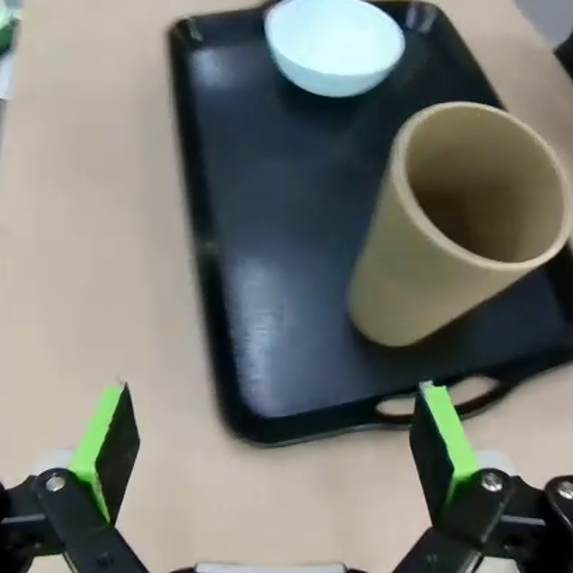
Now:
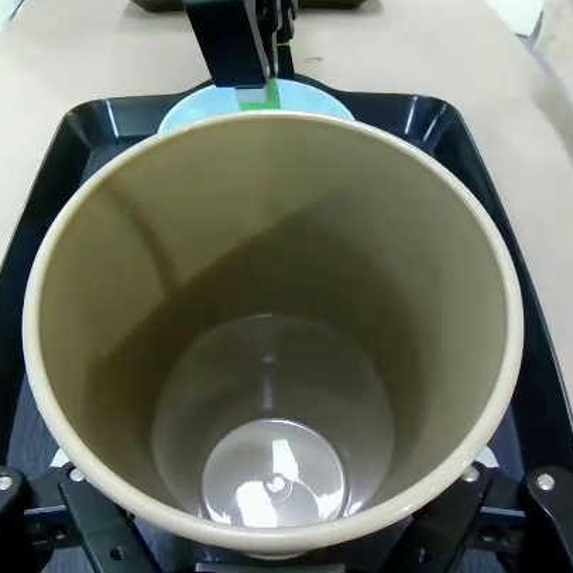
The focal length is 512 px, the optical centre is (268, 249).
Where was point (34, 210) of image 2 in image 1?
[179, 101]
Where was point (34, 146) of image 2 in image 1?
[130, 57]
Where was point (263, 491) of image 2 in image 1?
hidden
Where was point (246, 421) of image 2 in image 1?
hidden
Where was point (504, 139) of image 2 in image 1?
[472, 29]
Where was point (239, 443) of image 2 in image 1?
hidden
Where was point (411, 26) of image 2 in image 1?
out of view
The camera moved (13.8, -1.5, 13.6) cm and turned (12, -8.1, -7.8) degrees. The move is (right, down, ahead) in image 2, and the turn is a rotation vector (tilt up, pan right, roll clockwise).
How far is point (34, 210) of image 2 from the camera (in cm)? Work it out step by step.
Same point in image 1: (179, 101)
Lens distortion: too large to triangulate
Depth: about 28.7 cm
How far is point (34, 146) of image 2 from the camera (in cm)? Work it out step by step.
Same point in image 1: (130, 57)
Lens distortion: too large to triangulate
Depth: about 36.9 cm
